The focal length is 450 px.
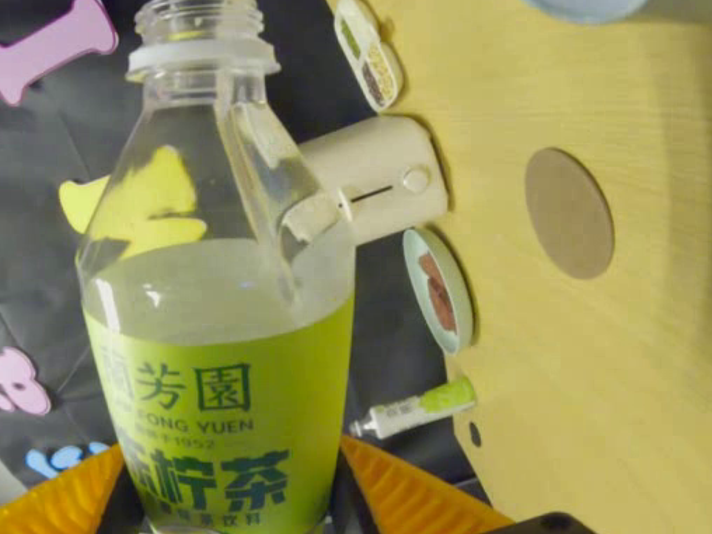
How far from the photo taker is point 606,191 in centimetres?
29.8

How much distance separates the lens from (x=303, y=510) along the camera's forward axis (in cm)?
10.5

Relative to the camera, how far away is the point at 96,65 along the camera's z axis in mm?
627

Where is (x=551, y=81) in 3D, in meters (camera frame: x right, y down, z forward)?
(0.161, -0.155, 0.296)

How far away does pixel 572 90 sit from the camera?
0.906 feet

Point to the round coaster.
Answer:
(568, 213)

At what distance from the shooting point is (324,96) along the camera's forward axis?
716 millimetres

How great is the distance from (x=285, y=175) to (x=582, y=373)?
1.500 ft

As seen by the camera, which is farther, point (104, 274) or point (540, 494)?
point (540, 494)

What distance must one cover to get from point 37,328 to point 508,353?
0.965 m

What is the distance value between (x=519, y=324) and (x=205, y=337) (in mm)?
563

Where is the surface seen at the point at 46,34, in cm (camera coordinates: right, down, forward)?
(-53.2, -50.3, 57.5)

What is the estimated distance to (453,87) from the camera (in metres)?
0.472

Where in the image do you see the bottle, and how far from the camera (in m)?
[219,302], 0.077 m

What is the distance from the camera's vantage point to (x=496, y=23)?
0.312 m

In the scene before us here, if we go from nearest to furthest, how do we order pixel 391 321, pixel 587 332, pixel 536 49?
pixel 536 49 < pixel 587 332 < pixel 391 321

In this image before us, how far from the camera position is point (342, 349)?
10.0 cm

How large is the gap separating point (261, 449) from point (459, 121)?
0.501m
